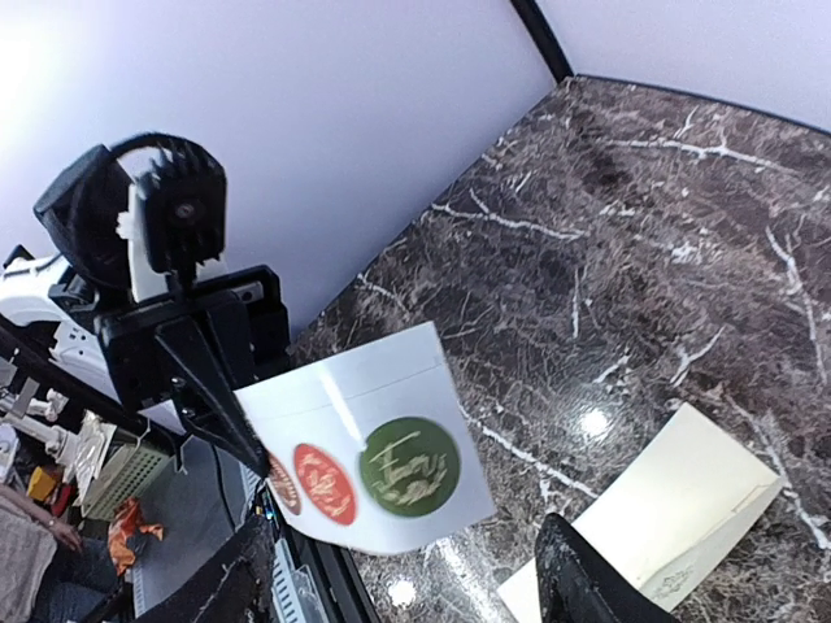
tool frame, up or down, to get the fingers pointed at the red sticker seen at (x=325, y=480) down
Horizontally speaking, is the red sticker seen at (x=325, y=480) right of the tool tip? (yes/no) no
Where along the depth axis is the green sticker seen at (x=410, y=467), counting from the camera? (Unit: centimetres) approx. 13.1 cm
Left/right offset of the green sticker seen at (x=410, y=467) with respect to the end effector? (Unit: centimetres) right 0.2 cm
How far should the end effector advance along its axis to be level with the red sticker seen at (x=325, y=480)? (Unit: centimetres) approx. 4.1 cm
